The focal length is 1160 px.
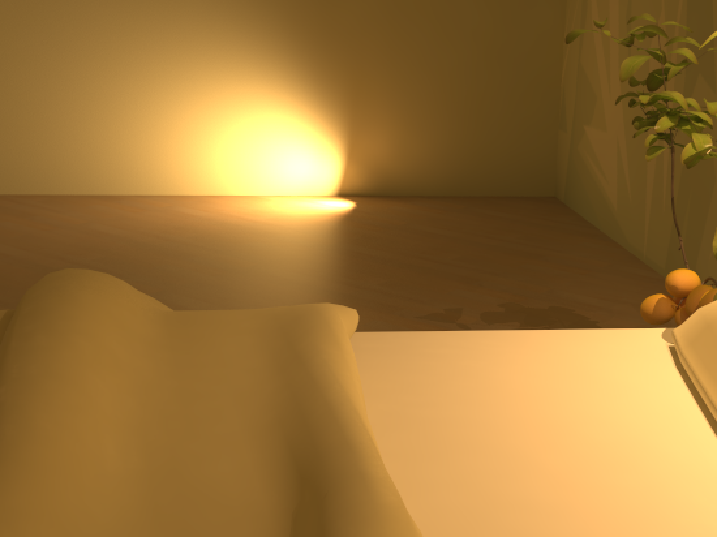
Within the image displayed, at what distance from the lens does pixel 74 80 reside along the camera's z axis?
170 inches

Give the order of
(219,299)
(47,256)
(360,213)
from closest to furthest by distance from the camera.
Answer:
(219,299) → (47,256) → (360,213)

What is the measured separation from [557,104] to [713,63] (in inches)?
57.1

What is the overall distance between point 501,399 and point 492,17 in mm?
3186

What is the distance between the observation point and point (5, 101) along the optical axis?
170 inches

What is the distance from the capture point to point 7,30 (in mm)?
4254

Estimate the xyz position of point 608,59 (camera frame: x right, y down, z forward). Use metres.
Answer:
(0.87, -0.73, 3.99)

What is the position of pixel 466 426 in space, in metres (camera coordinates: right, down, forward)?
(0.13, 0.19, 1.40)

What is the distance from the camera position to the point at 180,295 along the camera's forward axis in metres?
3.22

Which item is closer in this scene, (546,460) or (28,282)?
(546,460)

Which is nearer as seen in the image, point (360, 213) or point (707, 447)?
point (707, 447)

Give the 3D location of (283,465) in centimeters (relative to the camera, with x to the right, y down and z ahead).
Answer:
(-7, 20, 117)

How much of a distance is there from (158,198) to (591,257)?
168 centimetres

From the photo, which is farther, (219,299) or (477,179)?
(477,179)

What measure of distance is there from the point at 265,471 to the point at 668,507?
0.42 m

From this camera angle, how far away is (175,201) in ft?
14.4

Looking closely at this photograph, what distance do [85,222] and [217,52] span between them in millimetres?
849

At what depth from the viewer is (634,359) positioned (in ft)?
5.42

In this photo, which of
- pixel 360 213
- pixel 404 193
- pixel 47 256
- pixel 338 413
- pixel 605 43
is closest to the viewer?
pixel 338 413

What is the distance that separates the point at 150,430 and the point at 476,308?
1.98 metres

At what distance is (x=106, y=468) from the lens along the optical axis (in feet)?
3.74

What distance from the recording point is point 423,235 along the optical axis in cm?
397

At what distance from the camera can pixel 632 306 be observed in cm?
322
